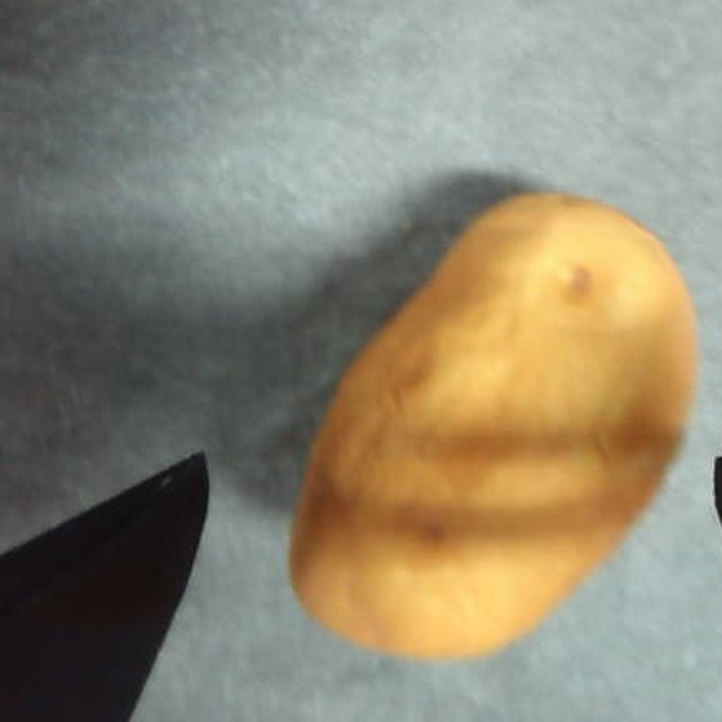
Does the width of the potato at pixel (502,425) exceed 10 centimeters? no
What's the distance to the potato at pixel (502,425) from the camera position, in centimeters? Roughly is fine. about 12 centimeters
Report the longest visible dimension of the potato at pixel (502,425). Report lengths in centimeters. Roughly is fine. about 9 centimeters
